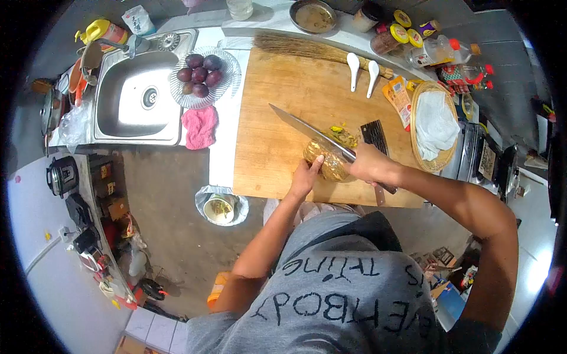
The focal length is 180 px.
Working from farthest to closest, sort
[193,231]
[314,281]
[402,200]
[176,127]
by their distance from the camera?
[193,231]
[402,200]
[176,127]
[314,281]

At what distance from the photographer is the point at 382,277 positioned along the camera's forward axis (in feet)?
0.515

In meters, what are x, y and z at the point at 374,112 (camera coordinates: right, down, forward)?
(0.285, -0.208, 0.508)

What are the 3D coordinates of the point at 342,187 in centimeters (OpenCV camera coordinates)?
(18.2, 3.4, 56.5)

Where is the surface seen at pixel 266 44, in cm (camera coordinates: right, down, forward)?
(-5.5, -37.4, 40.9)

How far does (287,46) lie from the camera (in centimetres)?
41.3

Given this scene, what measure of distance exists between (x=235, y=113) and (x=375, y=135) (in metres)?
0.435

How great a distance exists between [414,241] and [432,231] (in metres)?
0.287

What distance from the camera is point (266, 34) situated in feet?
1.286

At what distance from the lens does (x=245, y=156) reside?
515 millimetres

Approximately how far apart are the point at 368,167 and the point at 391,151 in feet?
1.195

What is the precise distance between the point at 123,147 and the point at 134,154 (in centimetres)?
15.7

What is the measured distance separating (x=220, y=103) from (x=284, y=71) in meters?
0.208

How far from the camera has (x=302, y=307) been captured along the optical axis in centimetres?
15.7

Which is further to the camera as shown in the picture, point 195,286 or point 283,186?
point 195,286

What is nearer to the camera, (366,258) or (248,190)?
(366,258)

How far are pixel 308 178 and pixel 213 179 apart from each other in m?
0.315

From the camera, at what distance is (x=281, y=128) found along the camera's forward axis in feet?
1.629

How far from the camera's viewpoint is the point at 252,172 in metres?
0.527

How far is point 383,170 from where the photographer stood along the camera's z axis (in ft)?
0.824

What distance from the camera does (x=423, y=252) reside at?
6.094 feet

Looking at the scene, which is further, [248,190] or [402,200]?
[402,200]

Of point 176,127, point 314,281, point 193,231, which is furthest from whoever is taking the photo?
point 193,231
